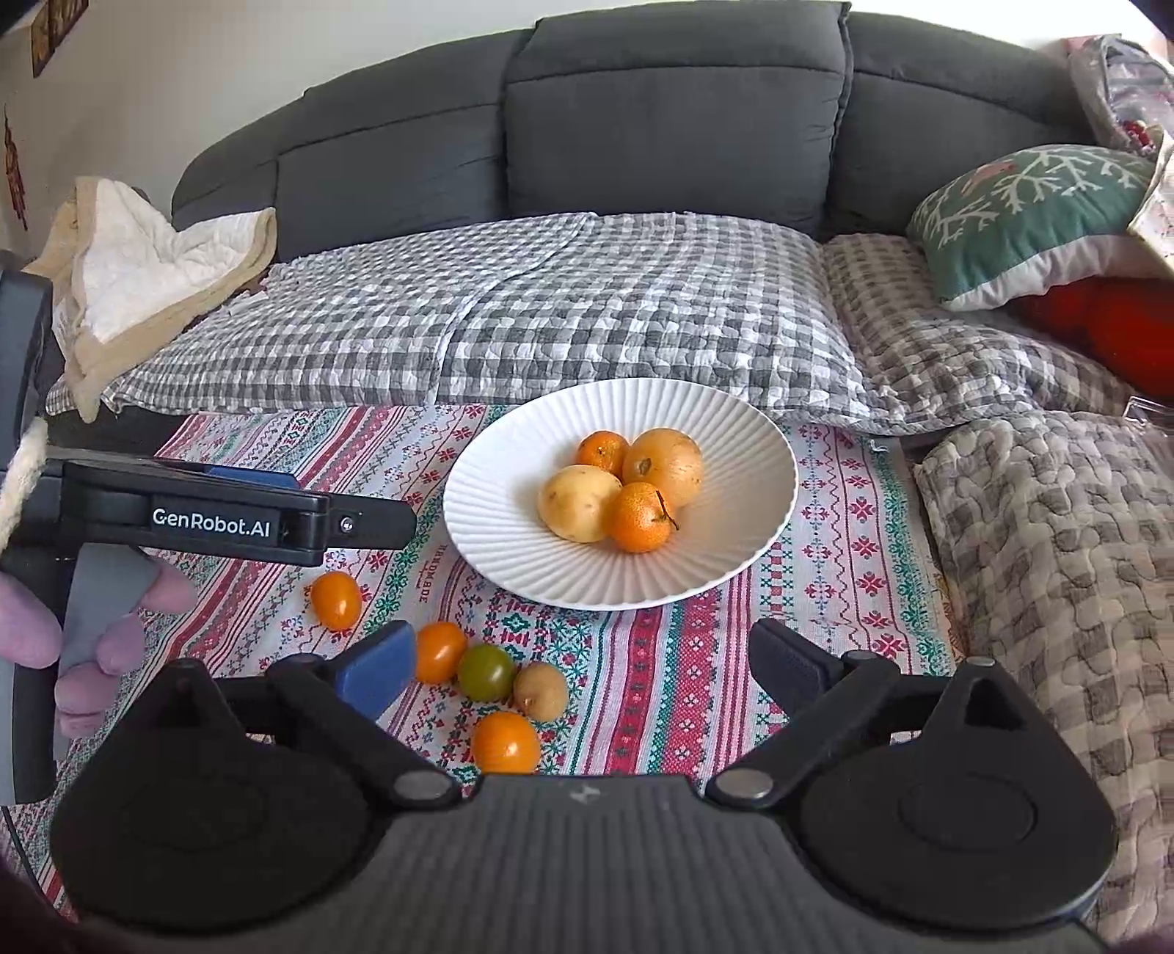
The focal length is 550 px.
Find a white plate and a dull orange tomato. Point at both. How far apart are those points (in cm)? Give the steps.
White plate: pixel (743, 505), depth ≈ 30.7 cm
Dull orange tomato: pixel (336, 597), depth ≈ 29.9 cm
Gap in the image plane ≈ 24.6 cm
Depth gap = 30.7 - 29.9 = 0.8 cm
Distance = sqrt(gap in the image plane^2 + depth gap^2) = sqrt(24.6^2 + 0.8^2) = 24.6 cm
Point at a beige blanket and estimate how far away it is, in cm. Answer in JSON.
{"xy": [181, 269], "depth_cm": 99.1}
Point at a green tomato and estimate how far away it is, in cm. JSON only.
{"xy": [486, 671], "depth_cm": 25.4}
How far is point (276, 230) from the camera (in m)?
1.000
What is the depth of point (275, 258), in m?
1.026
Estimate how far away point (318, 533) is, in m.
0.152
